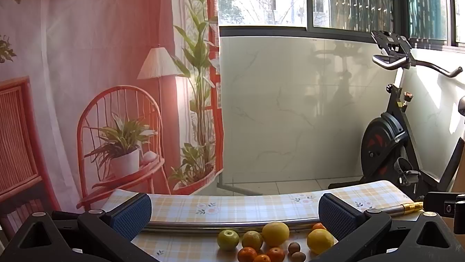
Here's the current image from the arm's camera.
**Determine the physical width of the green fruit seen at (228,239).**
1.9 in

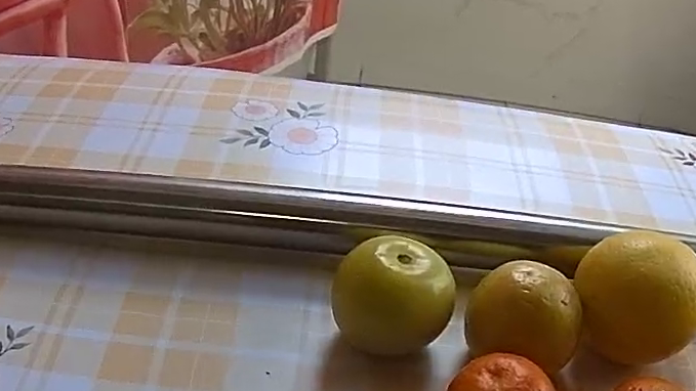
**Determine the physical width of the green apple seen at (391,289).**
1.8 in

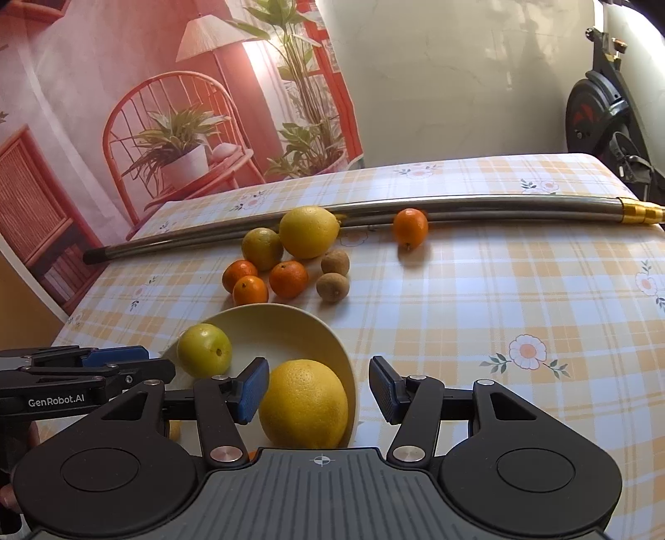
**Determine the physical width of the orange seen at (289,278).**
1.5 in

